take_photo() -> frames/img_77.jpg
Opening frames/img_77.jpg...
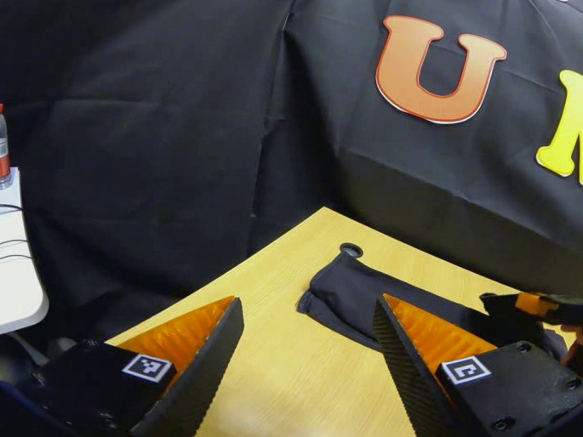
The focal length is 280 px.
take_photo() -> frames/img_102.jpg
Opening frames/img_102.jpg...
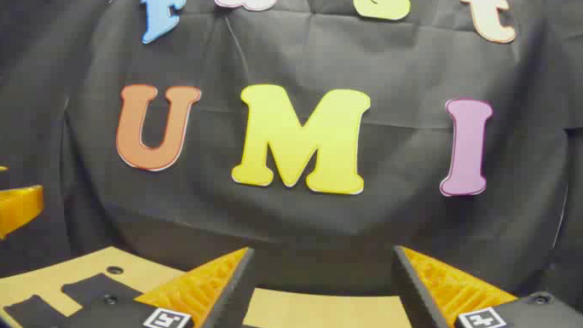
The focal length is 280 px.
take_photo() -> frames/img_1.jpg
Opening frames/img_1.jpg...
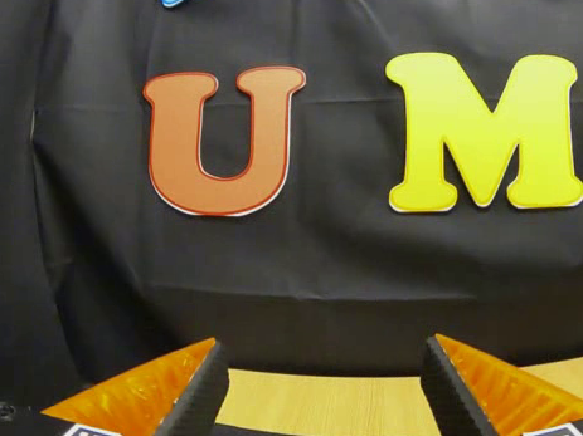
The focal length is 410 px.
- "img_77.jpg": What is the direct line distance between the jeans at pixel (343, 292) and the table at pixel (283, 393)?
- My estimate is 21.7cm.
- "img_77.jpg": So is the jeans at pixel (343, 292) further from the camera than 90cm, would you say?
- no
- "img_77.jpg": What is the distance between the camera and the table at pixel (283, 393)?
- It's roughly 25.3cm from the lens.
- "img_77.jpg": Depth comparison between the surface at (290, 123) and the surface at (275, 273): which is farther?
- The surface at (290, 123), I'd say.
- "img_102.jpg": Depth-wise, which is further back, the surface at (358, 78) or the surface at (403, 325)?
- The farther one is the surface at (358, 78).
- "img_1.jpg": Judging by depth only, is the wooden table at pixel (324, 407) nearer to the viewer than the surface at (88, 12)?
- yes
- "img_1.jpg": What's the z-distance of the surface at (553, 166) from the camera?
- Its depth is about 58.1cm.
